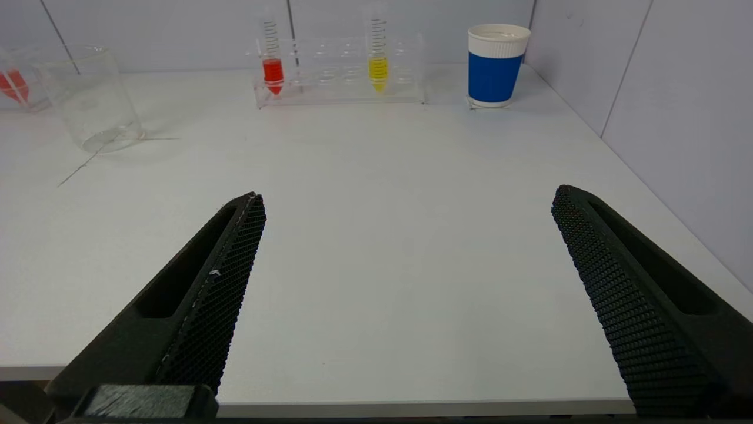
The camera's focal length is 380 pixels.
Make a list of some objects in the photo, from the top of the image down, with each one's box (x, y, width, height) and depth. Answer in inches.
- tube with yellow liquid: [365, 3, 24, 90]; 19.9 in
- tube with red liquid: [261, 9, 23, 87]; 20.7 in
- blue paper cup: [468, 24, 63, 84]; 18.3 in
- clear test tube rack: [249, 34, 176, 75]; 24.5 in
- clear plastic cup: [34, 45, 111, 108]; 15.9 in

